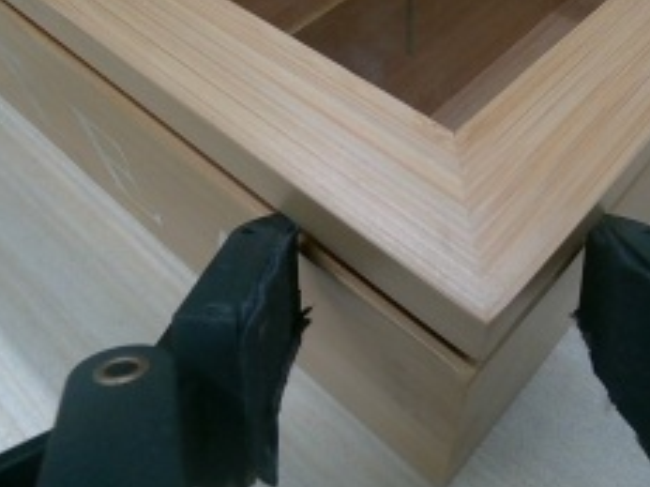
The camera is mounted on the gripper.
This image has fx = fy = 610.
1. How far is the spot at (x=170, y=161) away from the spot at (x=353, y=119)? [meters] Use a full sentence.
The spot at (x=170, y=161) and the spot at (x=353, y=119) are 0.046 m apart.
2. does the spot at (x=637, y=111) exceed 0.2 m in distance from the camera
nope
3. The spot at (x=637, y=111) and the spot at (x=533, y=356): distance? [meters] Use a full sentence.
The 3D distance between the spot at (x=637, y=111) and the spot at (x=533, y=356) comes to 0.059 m.
